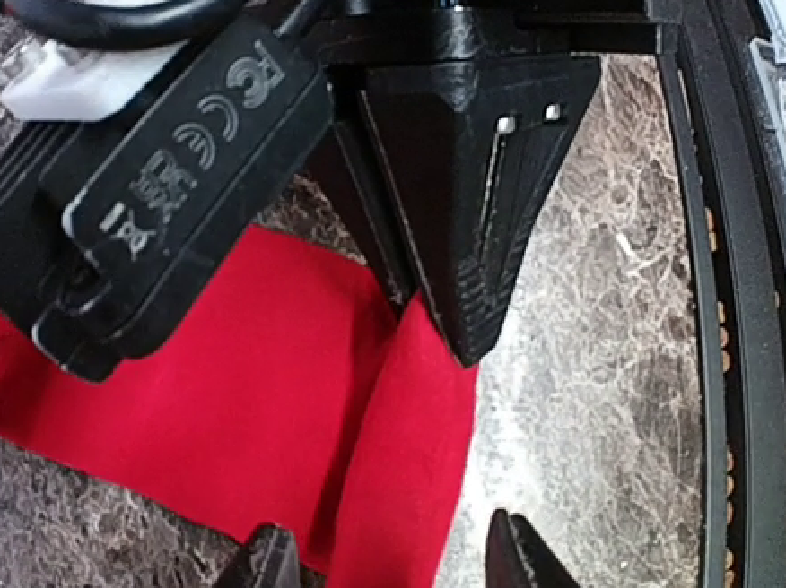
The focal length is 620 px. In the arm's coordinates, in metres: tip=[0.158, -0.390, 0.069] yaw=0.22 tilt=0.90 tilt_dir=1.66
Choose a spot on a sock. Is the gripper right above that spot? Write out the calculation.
Sock: at (307, 413)
Going straight down, the gripper lands at: (362, 533)
Offset right in the image ≈ -0.012 m
Offset up in the image ≈ 0.030 m
Image right, in the arm's axes = (cos(yaw), sin(yaw)) = (cos(0.22), sin(0.22)) = (0.976, 0.218)
Image up, in the arm's axes = (-sin(yaw), cos(yaw)) = (-0.218, 0.976)
Move = offset right × image right + offset up × image up = -0.012 × (0.976, 0.218) + 0.030 × (-0.218, 0.976) = (-0.018, 0.027) m
Goal = tip + move = (0.158, -0.390) + (-0.018, 0.027) = (0.140, -0.363) m
Distance to move = √((-0.018)² + 0.027²) = 0.032 m
Lined up (within 0.02 m)? 0.032 ≥ 0.02, so no
